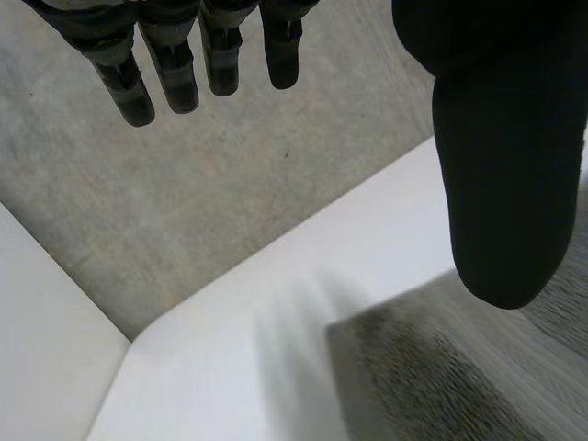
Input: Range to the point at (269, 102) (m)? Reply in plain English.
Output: The range from the camera to the point at (269, 102) is 0.515 m.
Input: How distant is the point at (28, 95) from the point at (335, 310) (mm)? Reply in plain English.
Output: Between the point at (335, 310) and the point at (28, 95), the distance is 473 mm.
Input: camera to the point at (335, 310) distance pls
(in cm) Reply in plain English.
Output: Seen from the camera, the point at (335, 310) lies at a depth of 31.6 cm.
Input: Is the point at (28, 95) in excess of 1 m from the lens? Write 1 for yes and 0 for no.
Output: 0
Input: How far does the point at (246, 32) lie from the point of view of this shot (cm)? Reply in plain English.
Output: The point at (246, 32) is at a depth of 48.8 cm.
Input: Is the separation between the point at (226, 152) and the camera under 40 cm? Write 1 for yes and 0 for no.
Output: 0
